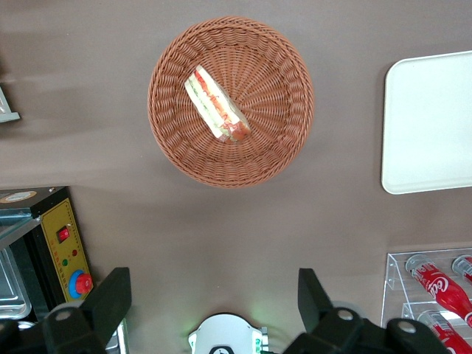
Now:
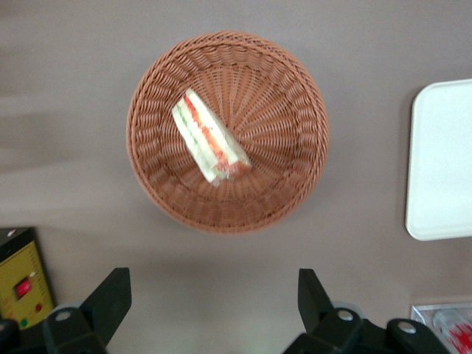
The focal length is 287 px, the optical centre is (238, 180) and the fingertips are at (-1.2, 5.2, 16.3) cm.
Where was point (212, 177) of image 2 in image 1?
[219, 134]
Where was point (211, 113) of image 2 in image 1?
[217, 85]
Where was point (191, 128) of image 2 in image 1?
[201, 97]
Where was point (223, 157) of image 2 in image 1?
[227, 118]
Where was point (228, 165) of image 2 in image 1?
[232, 124]
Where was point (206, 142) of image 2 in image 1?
[214, 107]
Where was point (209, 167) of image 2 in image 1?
[217, 127]
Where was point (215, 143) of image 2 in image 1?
[221, 108]
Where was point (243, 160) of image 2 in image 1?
[243, 122]
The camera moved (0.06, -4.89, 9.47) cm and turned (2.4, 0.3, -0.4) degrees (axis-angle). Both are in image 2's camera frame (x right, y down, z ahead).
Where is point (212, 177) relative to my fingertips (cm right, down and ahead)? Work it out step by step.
Same point in image 1: (219, 134)
Lens distortion: small
Without the rotation = (219, 134) rotated by (-2.4, -0.3, 0.4) degrees = (218, 146)
Parallax in y = 146 - 177 = -31 px
Pixels from centre = 146 - 180 = -34 px
Depth = (focal length * move down - pixels from centre * move ahead) / parallax = (287 * (-4.89) - (-34) * 9.47) / (-31) = (-1403.43 - (-321.98)) / (-31) = -1081.45 / (-31) = 34.9 cm
Right of the camera = (x - centre x) * depth / focal length = (212 - 238) * 34.9 / 287 = -3.2 cm
Down from the camera = (y - centre y) * depth / focal length = (177 - 180) * 34.9 / 287 = -0.4 cm
Offset = (right, down, depth) - fingertips = (-3.2, -0.4, 34.9) - (-1.2, 5.2, 16.3) = (-2.0, -5.6, 18.6) cm
Is that point where the fingertips would close? no
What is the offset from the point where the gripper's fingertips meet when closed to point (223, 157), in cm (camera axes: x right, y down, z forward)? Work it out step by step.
Same point in image 1: (227, 118)
Lens distortion: small
Without the rotation = (227, 118) rotated by (-2.4, -0.3, 0.4) degrees = (226, 130)
Parallax in y = 130 - 157 = -27 px
Pixels from centre = 130 - 180 = -50 px
Depth = (focal length * move down - pixels from centre * move ahead) / parallax = (287 * (-4.89) - (-50) * 9.47) / (-27) = (-1403.43 - (-473.5)) / (-27) = -929.93 / (-27) = 34.4 cm
Right of the camera = (x - centre x) * depth / focal length = (223 - 238) * 34.4 / 287 = -1.8 cm
Down from the camera = (y - centre y) * depth / focal length = (157 - 180) * 34.4 / 287 = -2.8 cm
Offset = (right, down, depth) - fingertips = (-1.8, -2.8, 34.4) - (-1.2, 5.2, 16.3) = (-0.6, -8.0, 18.1) cm
Is that point where the fingertips would close? no
